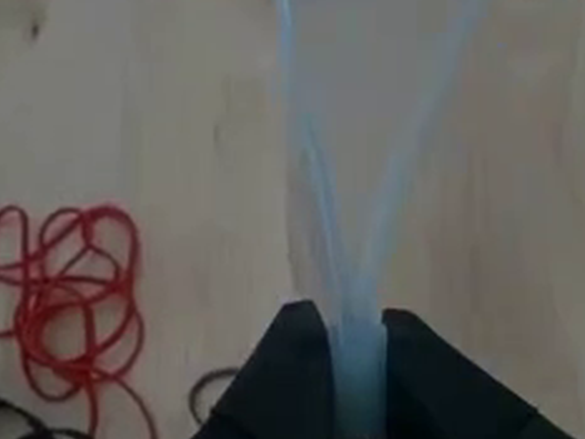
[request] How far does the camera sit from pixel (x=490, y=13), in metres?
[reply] Roughly 0.361 metres.
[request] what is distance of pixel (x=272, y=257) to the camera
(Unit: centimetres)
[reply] 32.6 centimetres or so.
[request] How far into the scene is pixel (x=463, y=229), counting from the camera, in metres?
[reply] 0.320 metres or so.
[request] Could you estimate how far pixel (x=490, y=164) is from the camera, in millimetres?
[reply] Depth: 330 millimetres.
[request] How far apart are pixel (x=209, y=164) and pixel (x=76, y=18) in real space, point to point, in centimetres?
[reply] 11.2 centimetres or so.
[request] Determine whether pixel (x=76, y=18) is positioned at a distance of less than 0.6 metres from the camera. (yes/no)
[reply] Yes
